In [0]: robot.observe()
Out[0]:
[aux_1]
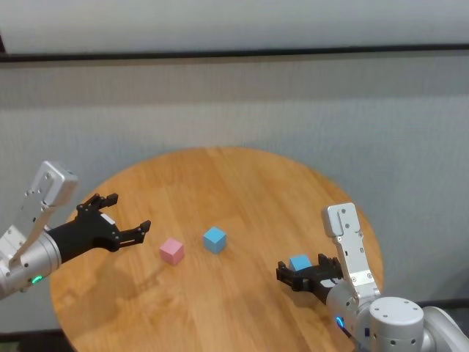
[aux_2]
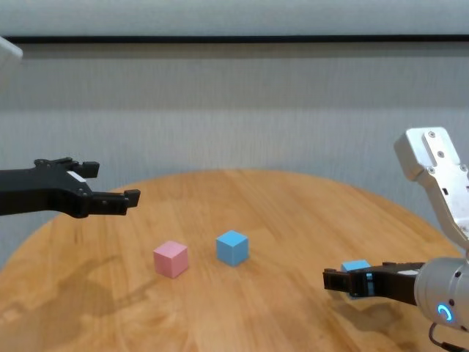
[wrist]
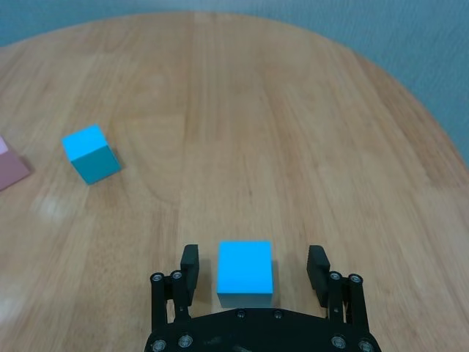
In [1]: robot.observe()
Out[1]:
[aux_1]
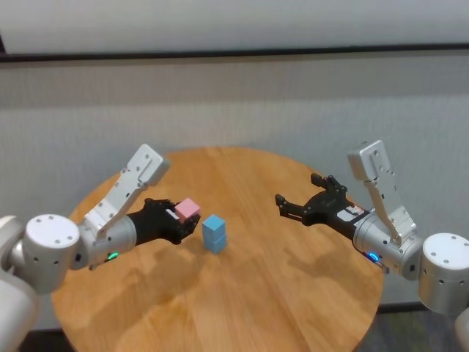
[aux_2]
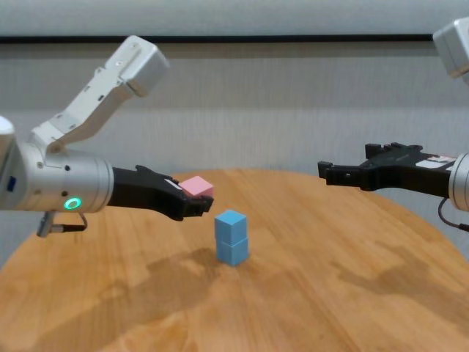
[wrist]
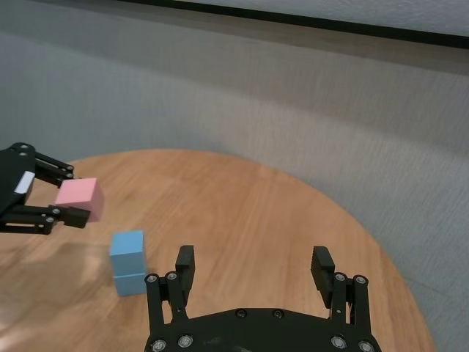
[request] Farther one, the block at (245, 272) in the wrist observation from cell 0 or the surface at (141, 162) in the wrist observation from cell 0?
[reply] I think the surface at (141, 162) in the wrist observation from cell 0.
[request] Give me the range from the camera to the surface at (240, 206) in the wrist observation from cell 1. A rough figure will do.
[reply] I'd estimate 0.43 meters.
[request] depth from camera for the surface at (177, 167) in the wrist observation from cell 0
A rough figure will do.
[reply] Roughly 0.24 meters.
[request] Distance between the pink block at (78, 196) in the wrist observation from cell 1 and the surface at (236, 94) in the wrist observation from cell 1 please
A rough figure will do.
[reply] About 0.32 meters, straight-line.
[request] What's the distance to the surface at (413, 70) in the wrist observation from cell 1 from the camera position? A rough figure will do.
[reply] About 0.35 meters.
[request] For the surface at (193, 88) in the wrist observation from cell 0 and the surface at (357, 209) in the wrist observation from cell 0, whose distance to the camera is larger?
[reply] Looks like the surface at (193, 88) in the wrist observation from cell 0.
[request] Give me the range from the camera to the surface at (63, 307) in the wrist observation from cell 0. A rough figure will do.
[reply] The camera is 0.18 meters from the surface at (63, 307) in the wrist observation from cell 0.
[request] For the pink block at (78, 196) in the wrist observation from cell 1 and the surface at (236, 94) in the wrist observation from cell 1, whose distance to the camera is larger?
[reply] The surface at (236, 94) in the wrist observation from cell 1 is further away.
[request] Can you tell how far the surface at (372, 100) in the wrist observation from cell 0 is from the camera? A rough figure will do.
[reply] 0.28 meters, roughly.
